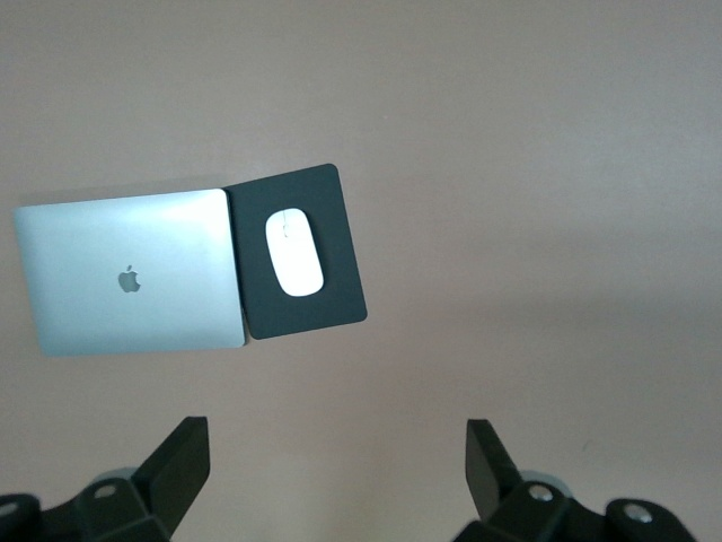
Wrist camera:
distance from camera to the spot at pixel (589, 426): 0.58 metres.
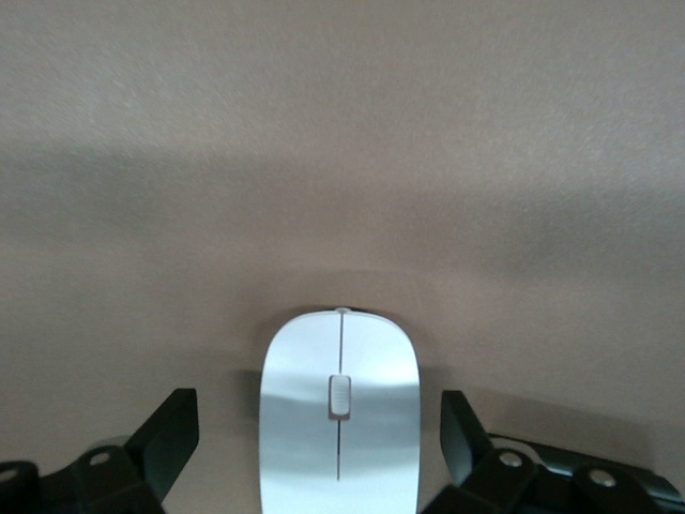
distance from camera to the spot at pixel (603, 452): 0.16 metres.
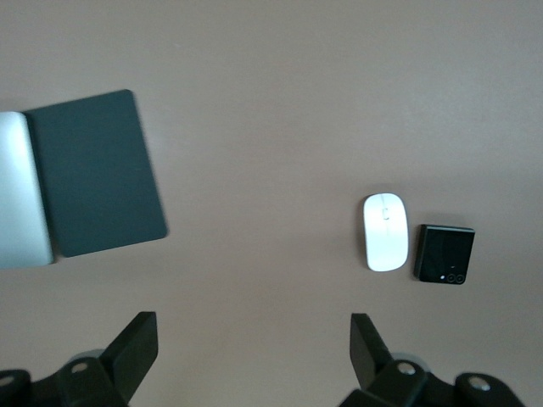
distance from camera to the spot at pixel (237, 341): 0.50 metres.
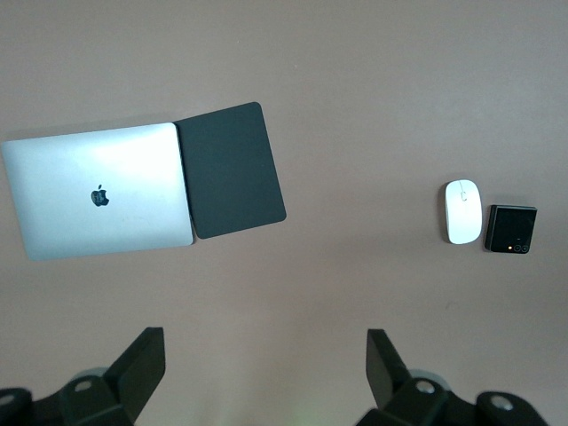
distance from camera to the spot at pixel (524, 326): 0.64 metres.
